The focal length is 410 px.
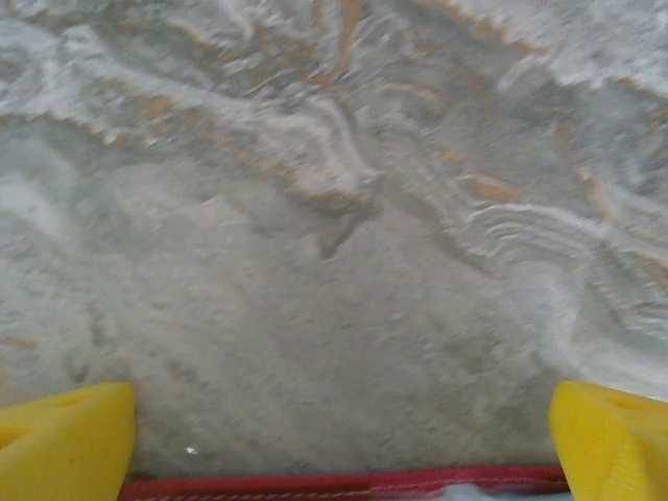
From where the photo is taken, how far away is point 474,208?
0.099m

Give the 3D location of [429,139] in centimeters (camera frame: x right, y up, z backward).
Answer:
(2.2, 2.7, -9.8)

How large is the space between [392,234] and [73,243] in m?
0.074

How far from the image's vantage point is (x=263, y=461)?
98 mm

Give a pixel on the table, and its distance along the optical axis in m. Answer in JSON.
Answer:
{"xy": [313, 291], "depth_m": 0.097}

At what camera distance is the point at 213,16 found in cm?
9.3

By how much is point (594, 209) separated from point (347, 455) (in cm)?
8.6

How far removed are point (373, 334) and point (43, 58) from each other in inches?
3.86

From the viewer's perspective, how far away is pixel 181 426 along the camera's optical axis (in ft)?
0.315

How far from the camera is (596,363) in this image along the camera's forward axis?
0.336 feet

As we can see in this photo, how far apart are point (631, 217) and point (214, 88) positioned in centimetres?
10.6

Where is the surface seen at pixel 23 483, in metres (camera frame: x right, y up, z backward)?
(-0.048, -0.035, -0.062)

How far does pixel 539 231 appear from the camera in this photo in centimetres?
10.0

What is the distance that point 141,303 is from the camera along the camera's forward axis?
0.094 meters

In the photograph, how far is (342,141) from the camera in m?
0.096
